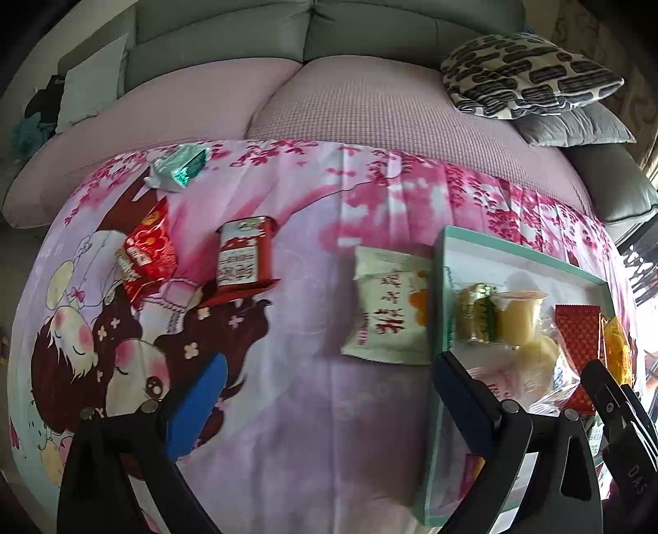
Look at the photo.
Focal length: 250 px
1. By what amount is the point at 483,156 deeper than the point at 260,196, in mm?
65 mm
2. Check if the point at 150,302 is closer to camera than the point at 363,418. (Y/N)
N
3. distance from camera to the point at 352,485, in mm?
131 mm
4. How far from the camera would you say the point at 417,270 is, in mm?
191 mm
